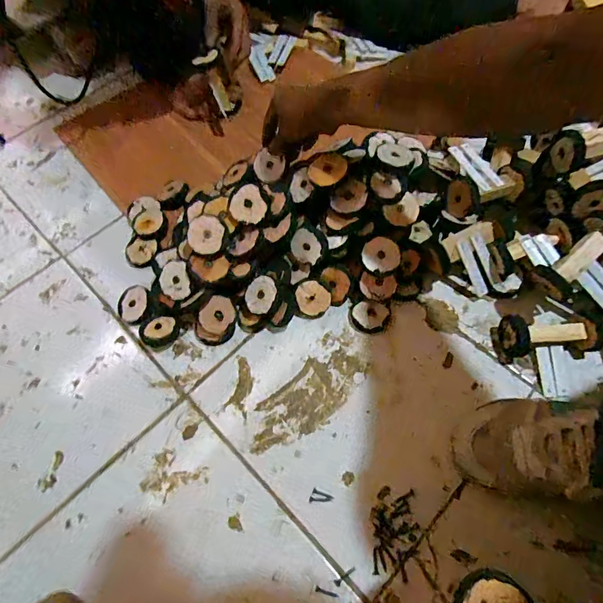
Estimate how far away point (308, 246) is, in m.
0.517
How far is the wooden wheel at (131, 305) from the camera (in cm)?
56.2
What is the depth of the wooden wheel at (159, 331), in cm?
54.5
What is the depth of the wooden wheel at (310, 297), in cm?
55.0
